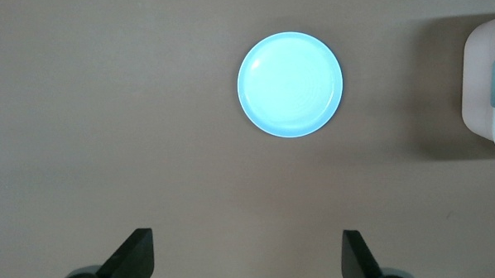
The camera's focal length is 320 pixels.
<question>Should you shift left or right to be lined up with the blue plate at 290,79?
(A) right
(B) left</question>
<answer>(A)</answer>
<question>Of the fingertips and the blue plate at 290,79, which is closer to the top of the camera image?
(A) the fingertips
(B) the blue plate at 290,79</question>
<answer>(B)</answer>
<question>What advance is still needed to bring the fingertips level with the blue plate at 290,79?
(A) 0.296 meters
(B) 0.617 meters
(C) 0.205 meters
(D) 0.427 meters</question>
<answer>(D)</answer>
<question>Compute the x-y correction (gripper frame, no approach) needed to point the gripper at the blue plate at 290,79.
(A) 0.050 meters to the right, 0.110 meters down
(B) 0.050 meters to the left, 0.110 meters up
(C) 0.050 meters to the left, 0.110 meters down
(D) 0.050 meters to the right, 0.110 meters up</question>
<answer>(D)</answer>
